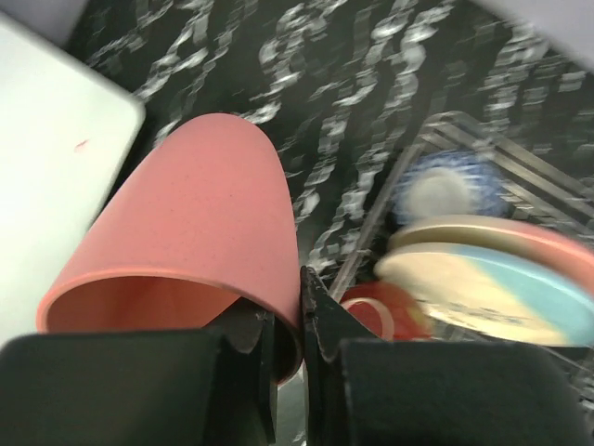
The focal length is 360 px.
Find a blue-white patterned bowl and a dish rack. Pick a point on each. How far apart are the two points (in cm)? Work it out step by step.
Blue-white patterned bowl: at (446, 183), depth ≈ 36.0 cm
Dish rack: at (543, 197), depth ≈ 48.6 cm
Difference across the image ≈ 18.4 cm
Depth difference = 48.6 − 36.0 = 12.6 cm
Distance = √(difference across the image² + depth difference²) = √(18.4² + 12.6²) = 22.3 cm
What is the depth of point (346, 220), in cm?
46.4
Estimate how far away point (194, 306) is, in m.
0.151
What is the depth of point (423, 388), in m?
0.033
